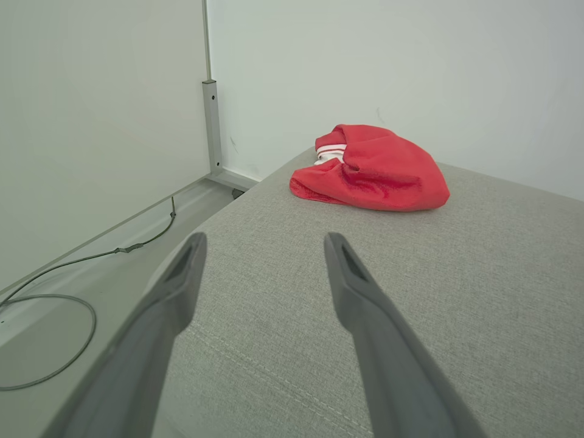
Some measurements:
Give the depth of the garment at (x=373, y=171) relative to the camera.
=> Depth: 35.1 centimeters.
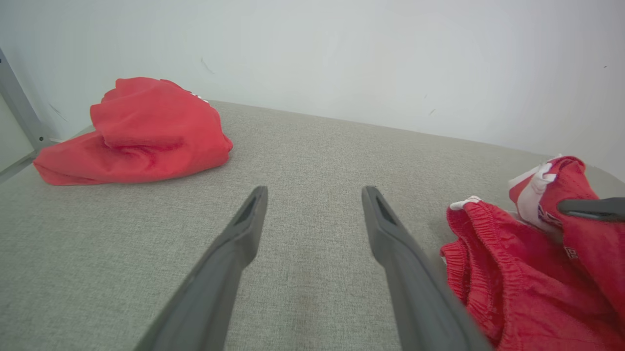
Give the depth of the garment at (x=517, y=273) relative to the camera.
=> Depth: 16.4 centimeters.
